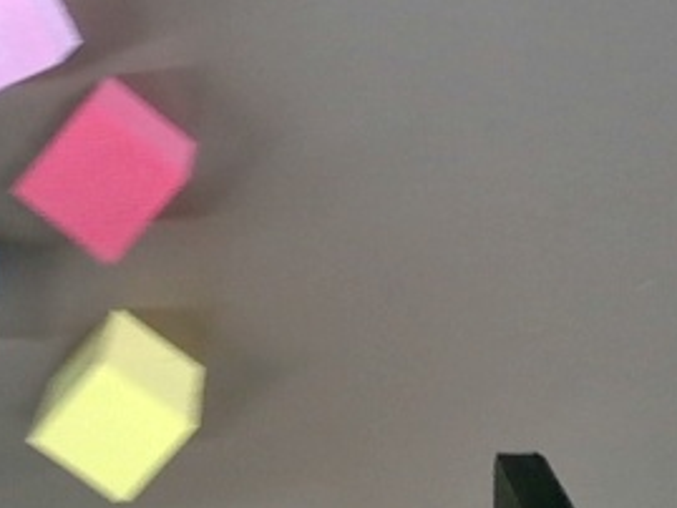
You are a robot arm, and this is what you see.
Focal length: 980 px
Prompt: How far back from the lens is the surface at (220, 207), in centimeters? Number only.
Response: 53.7

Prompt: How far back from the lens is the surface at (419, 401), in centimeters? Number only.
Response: 59.1

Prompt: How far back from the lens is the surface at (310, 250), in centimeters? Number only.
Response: 55.0

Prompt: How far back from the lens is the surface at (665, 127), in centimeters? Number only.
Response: 53.7

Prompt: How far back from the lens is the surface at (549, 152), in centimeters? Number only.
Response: 53.8

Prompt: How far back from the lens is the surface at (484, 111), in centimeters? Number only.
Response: 52.6

